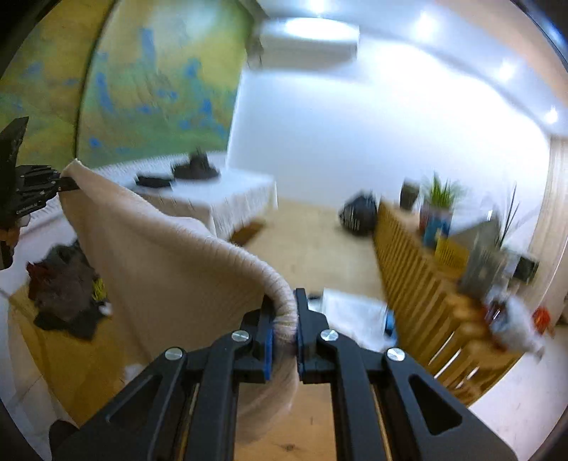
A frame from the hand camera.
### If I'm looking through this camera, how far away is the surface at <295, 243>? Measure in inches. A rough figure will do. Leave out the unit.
49

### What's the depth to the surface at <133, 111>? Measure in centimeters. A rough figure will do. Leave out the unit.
81

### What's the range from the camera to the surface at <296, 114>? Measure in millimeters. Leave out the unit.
1748

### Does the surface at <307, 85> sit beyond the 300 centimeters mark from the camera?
no

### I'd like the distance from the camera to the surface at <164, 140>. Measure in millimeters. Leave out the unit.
1146

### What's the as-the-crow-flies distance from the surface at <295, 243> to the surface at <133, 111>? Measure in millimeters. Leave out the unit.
1194

